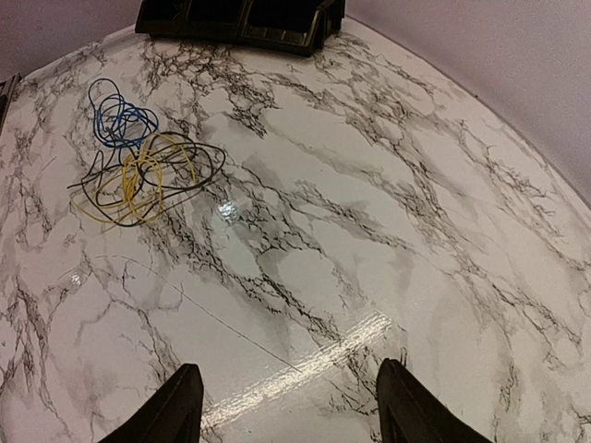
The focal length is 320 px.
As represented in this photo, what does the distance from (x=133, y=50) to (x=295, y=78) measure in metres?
0.346

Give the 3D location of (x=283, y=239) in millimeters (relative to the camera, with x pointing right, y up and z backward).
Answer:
(-4, -18, -275)

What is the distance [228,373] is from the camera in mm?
213

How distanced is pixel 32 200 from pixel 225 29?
0.378m

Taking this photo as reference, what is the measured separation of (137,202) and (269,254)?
0.149 meters

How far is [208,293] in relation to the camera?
9.78 inches

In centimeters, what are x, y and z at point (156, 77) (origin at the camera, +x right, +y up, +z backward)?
(-20.3, 21.8, -43.2)

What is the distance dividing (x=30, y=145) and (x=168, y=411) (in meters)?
0.498

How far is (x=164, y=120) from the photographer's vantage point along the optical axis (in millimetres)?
371

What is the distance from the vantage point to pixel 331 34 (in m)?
0.495

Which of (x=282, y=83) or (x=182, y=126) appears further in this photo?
(x=282, y=83)

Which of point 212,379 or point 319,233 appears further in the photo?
point 319,233

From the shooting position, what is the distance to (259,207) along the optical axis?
0.963 feet

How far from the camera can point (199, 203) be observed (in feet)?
0.975

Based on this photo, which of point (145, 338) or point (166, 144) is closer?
point (145, 338)

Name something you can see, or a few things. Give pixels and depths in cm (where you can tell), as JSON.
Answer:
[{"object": "black cable", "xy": [199, 161]}, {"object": "blue coil", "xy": [115, 115], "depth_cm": 38.6}]

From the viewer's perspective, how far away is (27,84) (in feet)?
1.618

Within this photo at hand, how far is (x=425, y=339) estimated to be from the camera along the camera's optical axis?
22.3 centimetres
